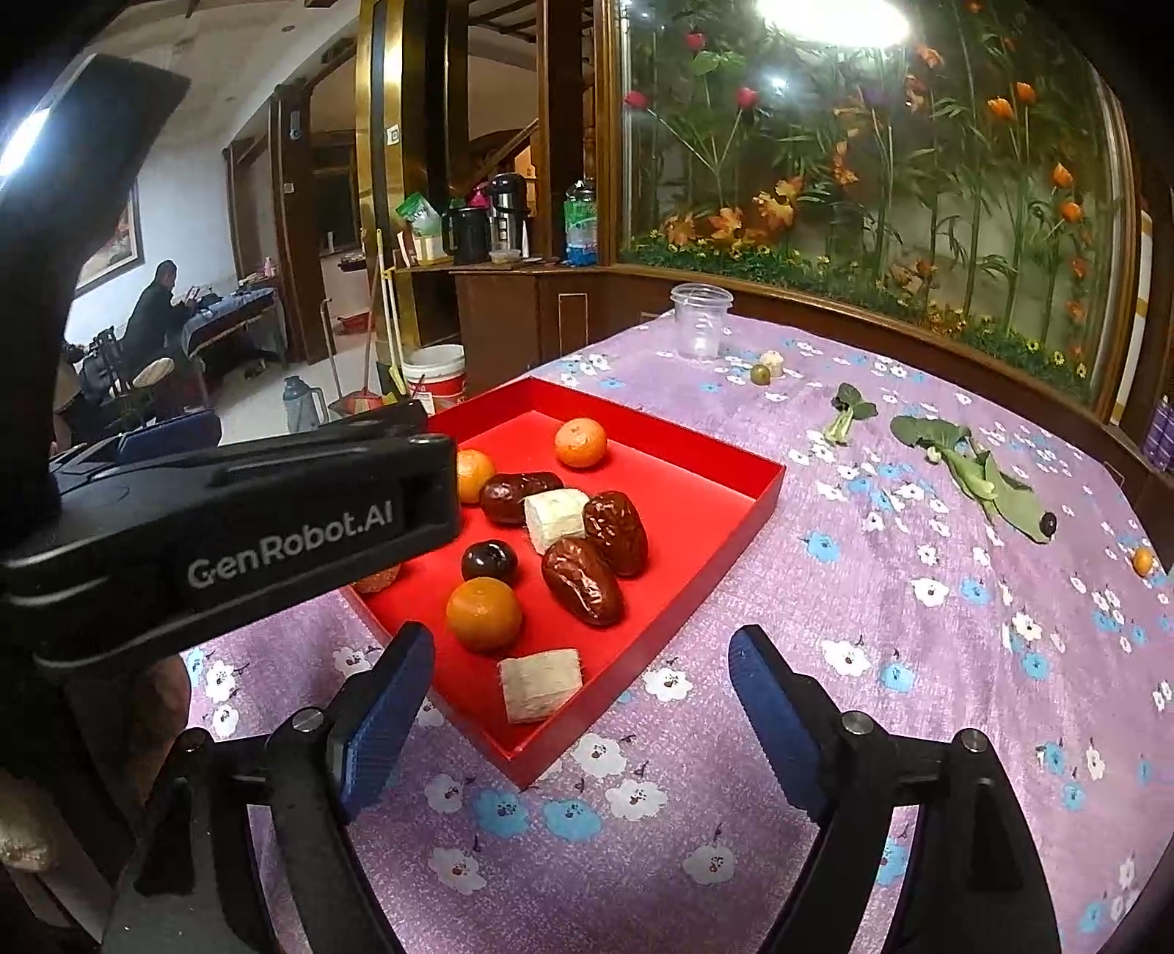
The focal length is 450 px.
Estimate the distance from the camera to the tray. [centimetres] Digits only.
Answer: 29.7
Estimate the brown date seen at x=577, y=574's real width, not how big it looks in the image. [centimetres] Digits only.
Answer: 2.9
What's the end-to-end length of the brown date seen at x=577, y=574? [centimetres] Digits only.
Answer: 4.8
